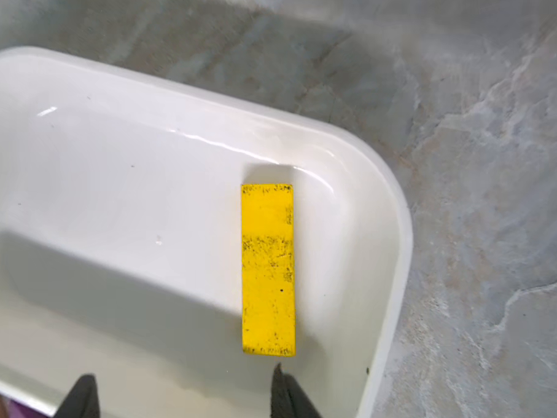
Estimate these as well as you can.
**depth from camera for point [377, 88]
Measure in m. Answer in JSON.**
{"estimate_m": 0.274}

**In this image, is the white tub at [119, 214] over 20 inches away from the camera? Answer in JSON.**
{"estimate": false}

